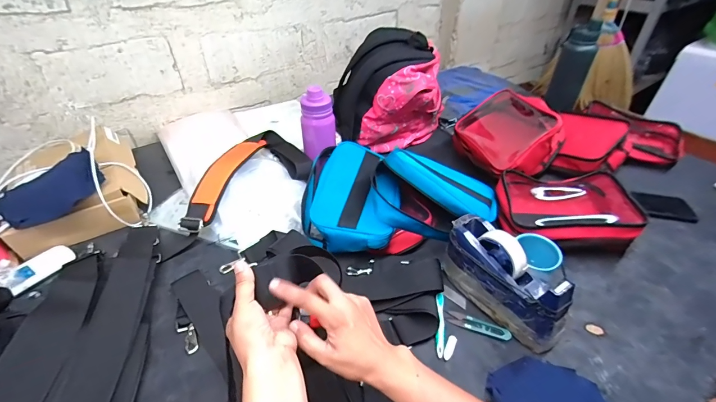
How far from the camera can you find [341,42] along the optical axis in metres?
1.228

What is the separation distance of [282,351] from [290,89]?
3.465 ft

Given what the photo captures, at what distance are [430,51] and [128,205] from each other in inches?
31.72

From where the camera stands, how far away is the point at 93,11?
808 millimetres

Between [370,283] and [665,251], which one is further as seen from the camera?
[665,251]

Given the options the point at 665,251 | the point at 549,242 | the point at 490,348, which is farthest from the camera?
the point at 665,251

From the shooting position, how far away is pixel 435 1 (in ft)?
4.520

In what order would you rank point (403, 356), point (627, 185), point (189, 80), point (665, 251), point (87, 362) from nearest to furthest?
point (403, 356) → point (87, 362) → point (665, 251) → point (627, 185) → point (189, 80)

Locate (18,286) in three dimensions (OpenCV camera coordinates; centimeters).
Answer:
(-58.4, 14.8, 57.0)

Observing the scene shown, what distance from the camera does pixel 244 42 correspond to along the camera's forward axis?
103.9cm

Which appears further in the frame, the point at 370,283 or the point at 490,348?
the point at 370,283

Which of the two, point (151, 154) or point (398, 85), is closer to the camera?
point (398, 85)

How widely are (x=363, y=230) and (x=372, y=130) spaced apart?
14.57 inches

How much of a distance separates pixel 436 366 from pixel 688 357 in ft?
1.230

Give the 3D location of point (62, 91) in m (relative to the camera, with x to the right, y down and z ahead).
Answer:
(-0.762, -0.283, 0.851)

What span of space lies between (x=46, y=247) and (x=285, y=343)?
24.52 inches

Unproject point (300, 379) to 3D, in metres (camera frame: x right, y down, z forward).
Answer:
(-0.054, 0.168, 0.310)

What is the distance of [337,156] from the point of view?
714 mm

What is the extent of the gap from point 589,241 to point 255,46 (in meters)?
1.052

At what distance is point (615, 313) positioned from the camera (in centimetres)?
54.7

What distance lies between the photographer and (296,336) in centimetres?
35.0

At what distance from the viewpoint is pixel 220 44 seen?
1003 mm

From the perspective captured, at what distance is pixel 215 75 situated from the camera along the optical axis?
103.2 cm
